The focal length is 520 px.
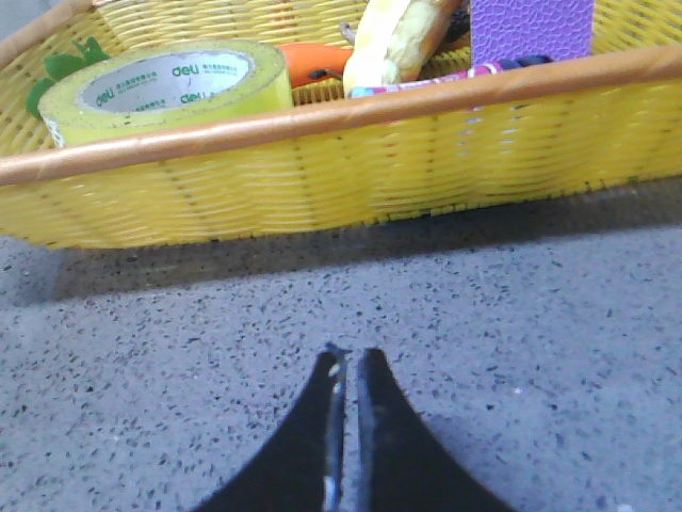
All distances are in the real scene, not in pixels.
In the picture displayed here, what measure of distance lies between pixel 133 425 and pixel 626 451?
0.143m

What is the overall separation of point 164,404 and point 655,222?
197 mm

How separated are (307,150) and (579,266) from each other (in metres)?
0.110

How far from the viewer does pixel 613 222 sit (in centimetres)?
21.4

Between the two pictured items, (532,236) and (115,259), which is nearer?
(532,236)

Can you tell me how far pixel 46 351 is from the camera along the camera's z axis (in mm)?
194

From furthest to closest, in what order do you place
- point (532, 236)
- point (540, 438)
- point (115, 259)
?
point (115, 259), point (532, 236), point (540, 438)

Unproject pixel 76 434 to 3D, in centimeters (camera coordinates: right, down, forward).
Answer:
(-8.4, 5.9, 16.4)

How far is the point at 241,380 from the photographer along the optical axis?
17.3 cm

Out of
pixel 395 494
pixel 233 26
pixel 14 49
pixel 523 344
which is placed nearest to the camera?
pixel 395 494

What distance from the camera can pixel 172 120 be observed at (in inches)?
8.08

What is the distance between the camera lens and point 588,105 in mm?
168

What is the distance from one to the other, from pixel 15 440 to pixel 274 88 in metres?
0.161

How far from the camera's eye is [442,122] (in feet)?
0.547

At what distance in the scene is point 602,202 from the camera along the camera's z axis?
0.225 m

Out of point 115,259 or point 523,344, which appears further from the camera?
point 115,259

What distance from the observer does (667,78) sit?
15.9 centimetres

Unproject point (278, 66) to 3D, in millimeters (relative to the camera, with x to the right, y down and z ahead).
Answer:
(-31, -82, 242)

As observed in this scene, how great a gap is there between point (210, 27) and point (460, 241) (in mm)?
283

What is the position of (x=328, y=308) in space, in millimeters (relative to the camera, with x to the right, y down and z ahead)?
(-6, 24, 194)

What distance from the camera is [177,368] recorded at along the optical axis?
7.10 inches

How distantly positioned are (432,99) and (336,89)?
190mm

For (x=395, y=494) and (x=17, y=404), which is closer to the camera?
(x=395, y=494)
